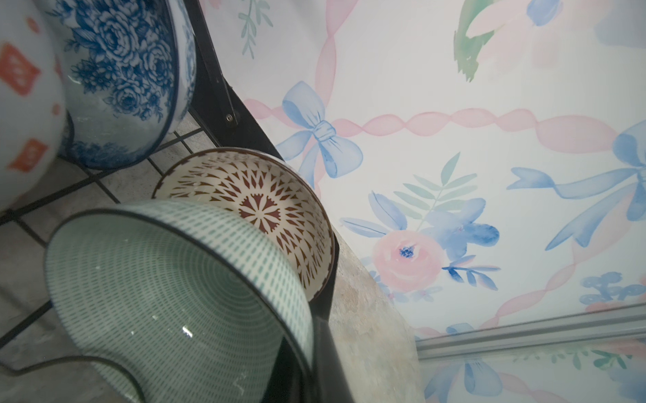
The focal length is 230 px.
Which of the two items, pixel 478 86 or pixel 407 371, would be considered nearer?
pixel 478 86

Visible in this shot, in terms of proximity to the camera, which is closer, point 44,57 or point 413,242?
point 44,57

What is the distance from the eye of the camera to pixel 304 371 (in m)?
0.06

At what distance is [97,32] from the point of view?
0.13 meters

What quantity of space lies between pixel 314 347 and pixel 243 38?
0.34m

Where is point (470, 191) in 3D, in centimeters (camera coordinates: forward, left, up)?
(35.7, -21.7, 1.4)

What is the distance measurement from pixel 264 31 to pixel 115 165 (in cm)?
24.8

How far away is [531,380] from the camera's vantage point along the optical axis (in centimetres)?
43.2

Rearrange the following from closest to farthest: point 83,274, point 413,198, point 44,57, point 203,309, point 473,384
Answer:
point 44,57
point 83,274
point 203,309
point 413,198
point 473,384

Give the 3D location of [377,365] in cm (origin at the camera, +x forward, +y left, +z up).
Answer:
(34.5, -8.0, -22.8)

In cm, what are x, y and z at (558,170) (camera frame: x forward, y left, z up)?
(32.8, -30.8, 3.8)

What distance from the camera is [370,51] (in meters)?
0.28

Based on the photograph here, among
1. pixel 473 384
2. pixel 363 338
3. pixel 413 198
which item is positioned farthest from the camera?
pixel 473 384

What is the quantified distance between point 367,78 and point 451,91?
0.10 meters

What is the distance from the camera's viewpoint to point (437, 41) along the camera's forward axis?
273 millimetres

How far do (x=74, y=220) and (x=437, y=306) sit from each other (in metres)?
0.56

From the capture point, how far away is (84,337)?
97 mm

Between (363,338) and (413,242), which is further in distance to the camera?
(413,242)

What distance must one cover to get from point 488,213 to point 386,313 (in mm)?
237

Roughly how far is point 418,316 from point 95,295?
0.55 m

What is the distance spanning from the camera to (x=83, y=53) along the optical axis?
0.13m

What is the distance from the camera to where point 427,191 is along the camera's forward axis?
36.6cm

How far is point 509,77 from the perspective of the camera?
0.929 ft
